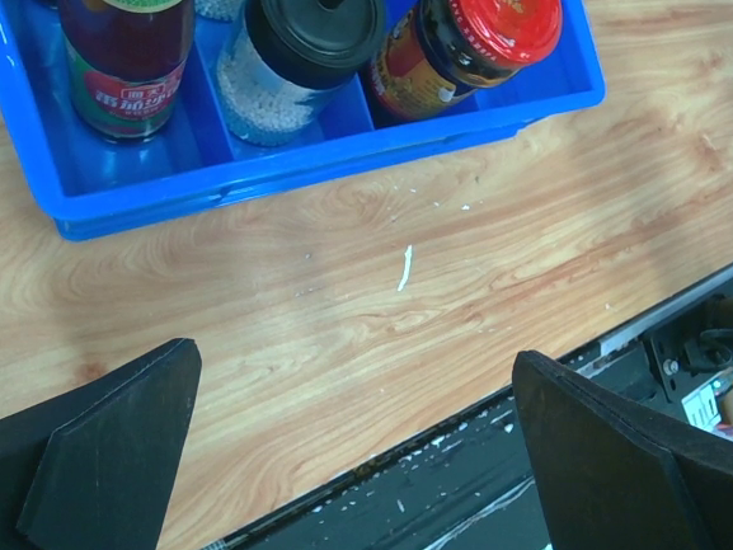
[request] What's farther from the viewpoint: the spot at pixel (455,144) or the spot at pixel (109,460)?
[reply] The spot at pixel (455,144) is deeper.
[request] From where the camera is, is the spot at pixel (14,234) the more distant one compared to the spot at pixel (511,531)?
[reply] No
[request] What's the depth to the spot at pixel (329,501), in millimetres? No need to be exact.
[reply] The camera is 343 mm from the spot at pixel (329,501).
